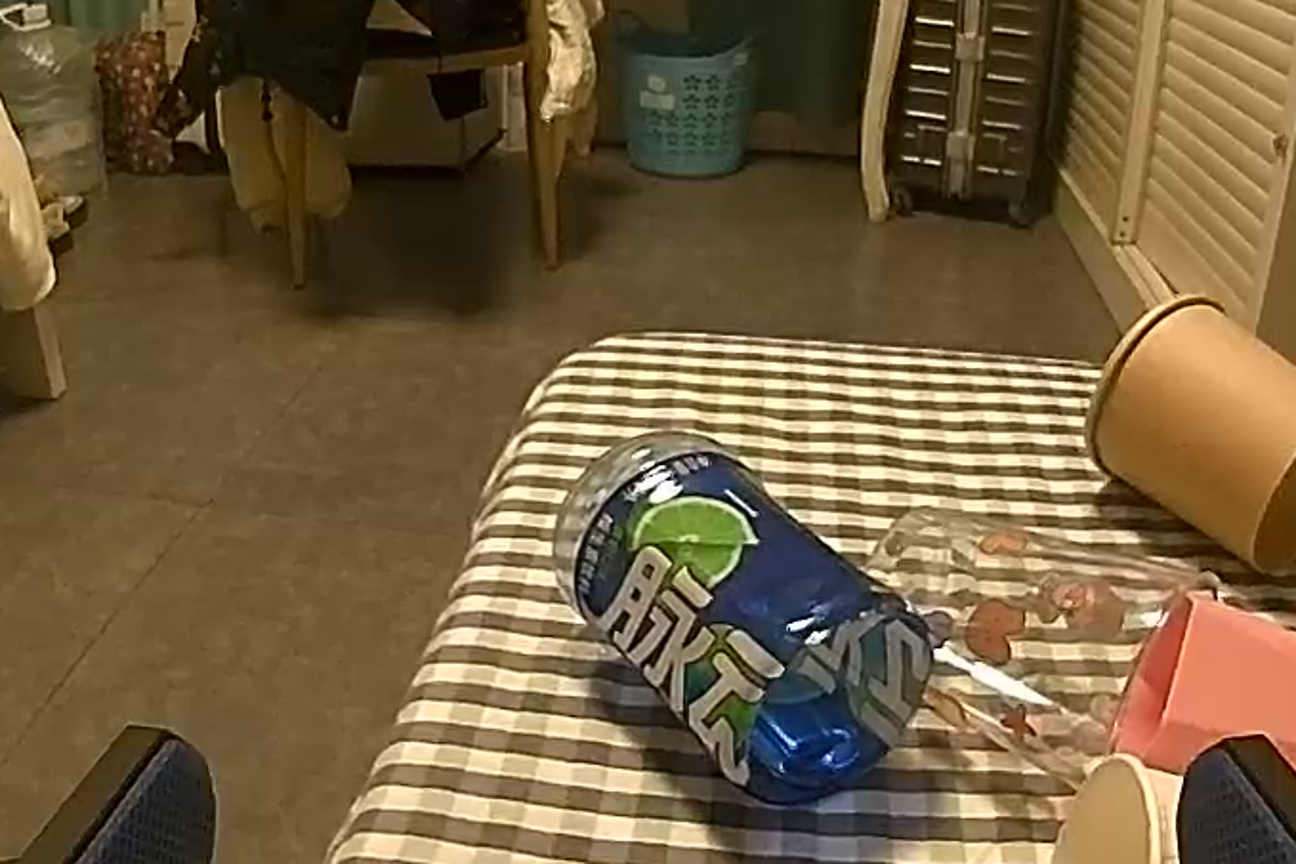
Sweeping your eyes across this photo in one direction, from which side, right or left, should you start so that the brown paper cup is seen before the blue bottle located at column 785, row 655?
Right.
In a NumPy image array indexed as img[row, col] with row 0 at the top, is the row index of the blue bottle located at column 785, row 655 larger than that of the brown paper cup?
Yes.
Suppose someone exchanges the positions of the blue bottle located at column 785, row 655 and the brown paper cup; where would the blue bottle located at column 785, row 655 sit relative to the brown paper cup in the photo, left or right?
Right.
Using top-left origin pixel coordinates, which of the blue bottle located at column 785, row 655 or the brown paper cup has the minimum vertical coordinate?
The brown paper cup.
